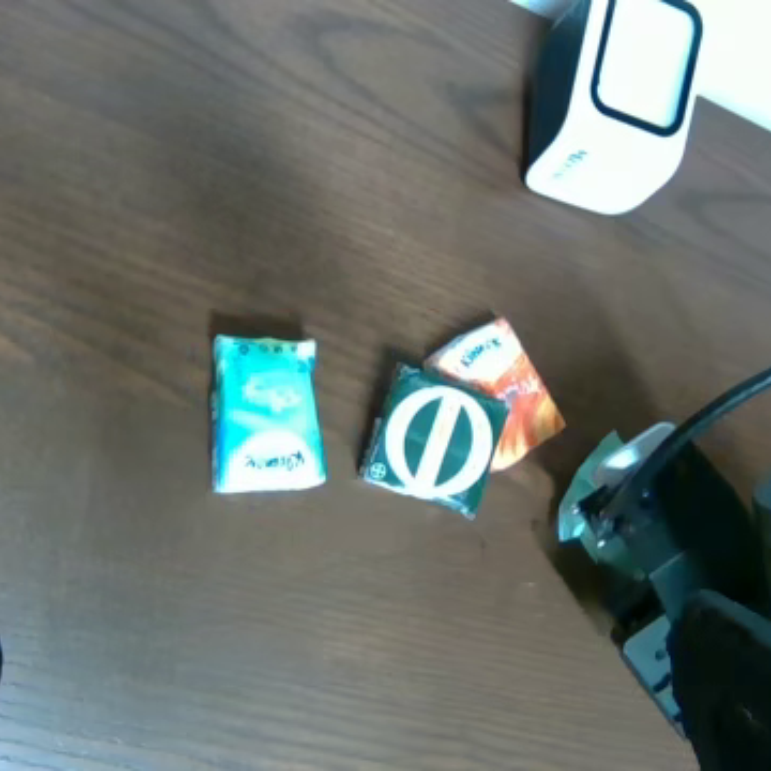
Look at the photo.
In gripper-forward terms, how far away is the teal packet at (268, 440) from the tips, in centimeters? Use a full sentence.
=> Along the gripper's pointing direction, the teal packet at (268, 440) lies ahead of the fingertips by 21.4 centimeters.
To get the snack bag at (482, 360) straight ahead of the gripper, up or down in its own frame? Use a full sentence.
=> To aim directly at the snack bag at (482, 360), the end effector must shift, in its own frame, down.
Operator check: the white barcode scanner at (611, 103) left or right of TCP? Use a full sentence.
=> The side of the gripper that the white barcode scanner at (611, 103) is on is the right.
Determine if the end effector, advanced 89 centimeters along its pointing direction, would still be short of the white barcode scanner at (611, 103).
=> No.
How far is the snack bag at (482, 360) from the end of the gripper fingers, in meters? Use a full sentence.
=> From the fingertips, the distance to the snack bag at (482, 360) comes to 0.310 meters.
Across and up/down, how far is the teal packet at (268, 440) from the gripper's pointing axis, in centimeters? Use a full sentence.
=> The sideways and vertical offset from the gripper's axis to the teal packet at (268, 440) is 2.9 centimeters left and 9.6 centimeters down.
